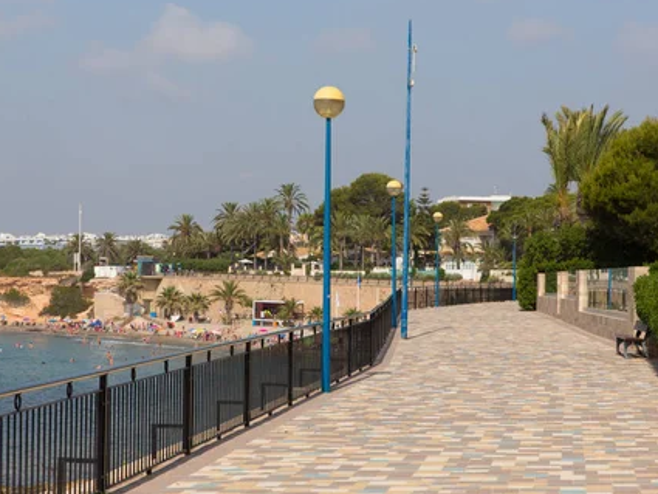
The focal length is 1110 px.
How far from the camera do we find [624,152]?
4483cm

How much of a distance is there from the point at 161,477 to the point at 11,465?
2495 millimetres

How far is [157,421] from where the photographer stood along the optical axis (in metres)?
10.9

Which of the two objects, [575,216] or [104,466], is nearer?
[104,466]

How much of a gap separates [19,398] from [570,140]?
48813 mm

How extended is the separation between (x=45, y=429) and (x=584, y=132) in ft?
157

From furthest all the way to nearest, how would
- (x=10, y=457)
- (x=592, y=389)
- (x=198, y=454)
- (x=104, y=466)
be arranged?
(x=592, y=389), (x=198, y=454), (x=104, y=466), (x=10, y=457)

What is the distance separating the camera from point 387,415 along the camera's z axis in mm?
15020

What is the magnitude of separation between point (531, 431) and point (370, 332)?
9687 mm

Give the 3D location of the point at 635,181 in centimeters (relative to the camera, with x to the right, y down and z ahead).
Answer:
(1205, -256, 4337)

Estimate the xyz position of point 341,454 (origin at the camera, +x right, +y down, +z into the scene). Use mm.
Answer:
(132, 2213, 11773)

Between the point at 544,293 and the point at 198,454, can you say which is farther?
the point at 544,293

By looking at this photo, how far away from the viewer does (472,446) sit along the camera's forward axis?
40.2 feet

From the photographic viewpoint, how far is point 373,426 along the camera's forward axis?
1396 cm

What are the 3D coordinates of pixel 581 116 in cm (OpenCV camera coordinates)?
(1236, -637, 5411)

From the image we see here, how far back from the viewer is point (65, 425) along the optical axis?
892 cm

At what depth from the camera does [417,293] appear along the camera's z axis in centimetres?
5816

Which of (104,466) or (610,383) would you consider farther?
(610,383)

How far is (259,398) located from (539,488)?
219 inches

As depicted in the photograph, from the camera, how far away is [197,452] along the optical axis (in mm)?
12045

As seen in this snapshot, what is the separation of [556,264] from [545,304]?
325cm

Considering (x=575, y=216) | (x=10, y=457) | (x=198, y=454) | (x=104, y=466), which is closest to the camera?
(x=10, y=457)

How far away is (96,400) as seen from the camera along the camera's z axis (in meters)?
9.47
